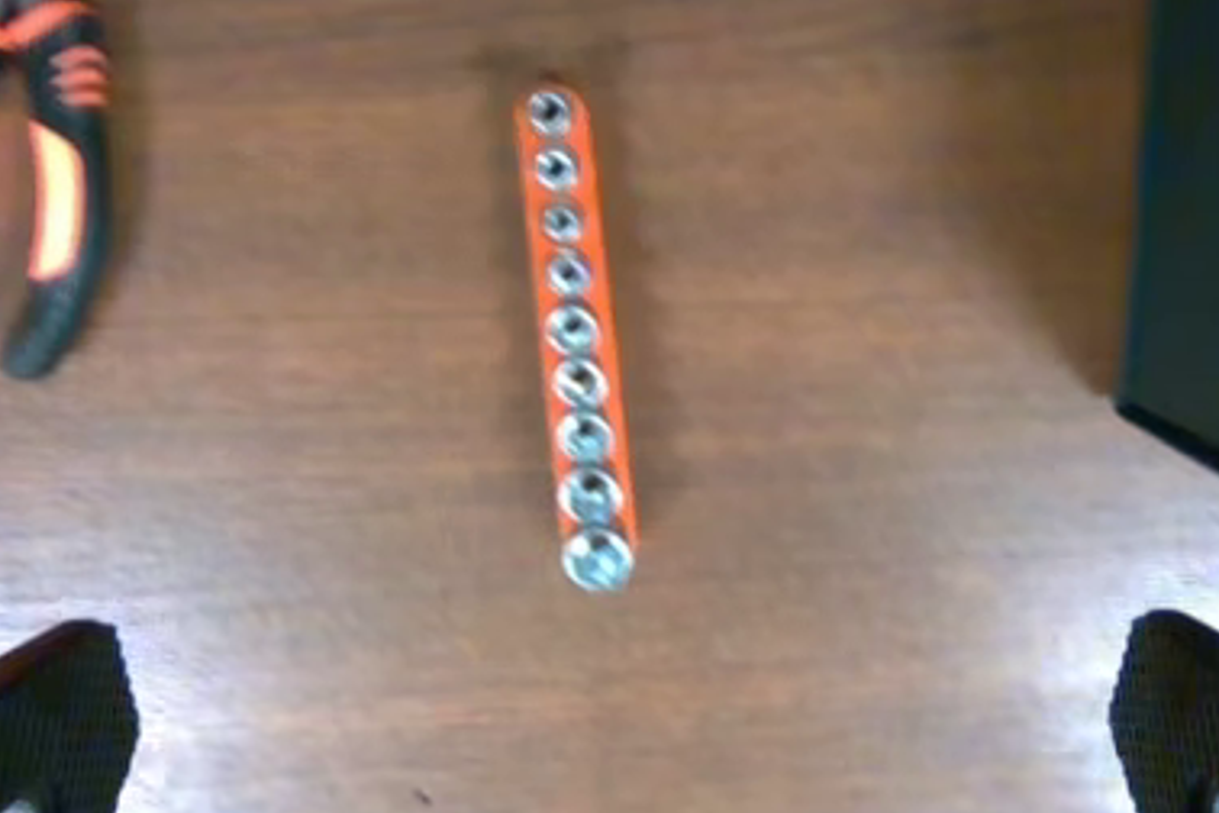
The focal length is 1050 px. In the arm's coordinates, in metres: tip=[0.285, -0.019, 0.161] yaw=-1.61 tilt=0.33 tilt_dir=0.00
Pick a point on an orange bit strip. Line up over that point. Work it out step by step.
Orange bit strip: at (572, 333)
Spot straight below the gripper: (637, 348)
Offset right in the image ≈ -0.015 m
Offset up in the image ≈ 0.006 m
Image right, in the arm's axes = (cos(yaw), sin(yaw)) = (cos(-1.61), sin(-1.61)) = (-0.039, -0.999)
Image up, in the arm's axes = (-sin(yaw), cos(yaw)) = (0.999, -0.039)
Move = offset right × image right + offset up × image up = -0.015 × (-0.039, -0.999) + 0.006 × (0.999, -0.039) = (0.007, 0.015) m
New position = tip + move = (0.285, -0.019) + (0.007, 0.015) = (0.292, -0.004) m
Length of the move = √(0.007² + 0.015²) = 0.017 m
Lined up before the move (within 0.02 m)? 0.017 < 0.02, so yes
